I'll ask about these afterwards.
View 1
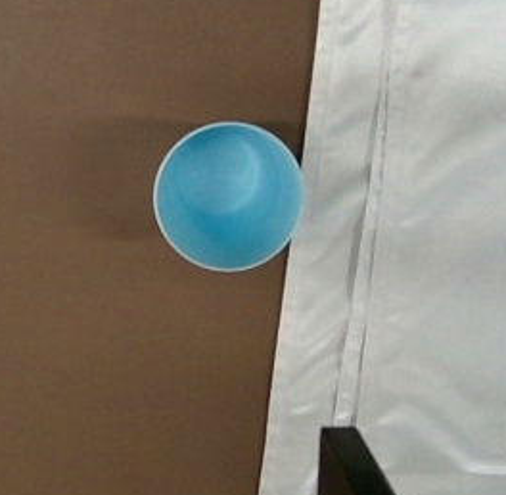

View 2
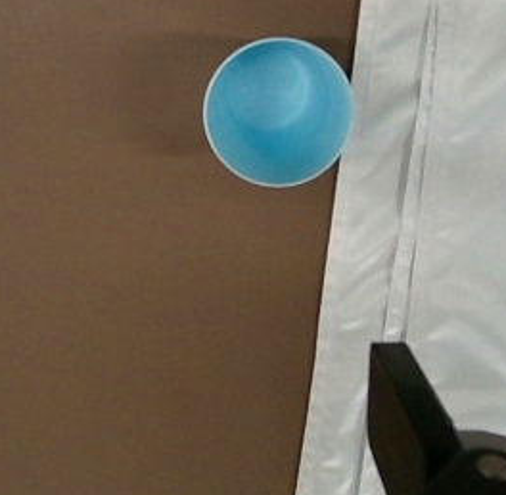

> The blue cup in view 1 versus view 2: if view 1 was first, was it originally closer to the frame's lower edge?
Yes
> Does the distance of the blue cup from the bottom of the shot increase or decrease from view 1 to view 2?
Increase
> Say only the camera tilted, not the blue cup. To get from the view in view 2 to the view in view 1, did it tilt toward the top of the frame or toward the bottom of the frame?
Toward the top of the frame
